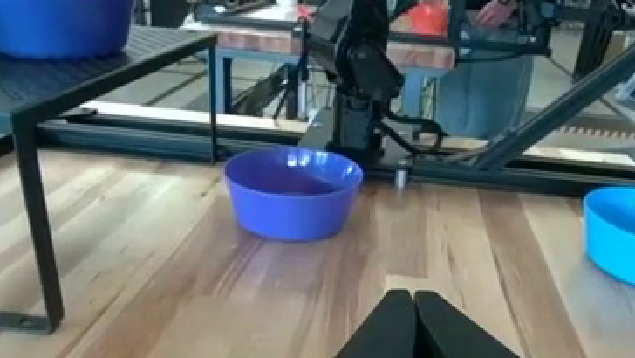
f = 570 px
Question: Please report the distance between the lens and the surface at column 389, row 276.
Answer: 42.2 cm.

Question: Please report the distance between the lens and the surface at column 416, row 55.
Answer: 150.3 cm.

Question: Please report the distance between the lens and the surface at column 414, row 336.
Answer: 8.1 cm.

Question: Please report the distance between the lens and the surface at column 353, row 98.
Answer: 59.4 cm.

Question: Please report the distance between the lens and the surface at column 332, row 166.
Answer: 53.7 cm.

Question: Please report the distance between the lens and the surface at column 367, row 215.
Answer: 52.2 cm.

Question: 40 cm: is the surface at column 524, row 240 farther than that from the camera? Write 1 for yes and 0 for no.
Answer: 1

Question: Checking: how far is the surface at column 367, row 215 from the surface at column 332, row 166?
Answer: 5.7 cm.

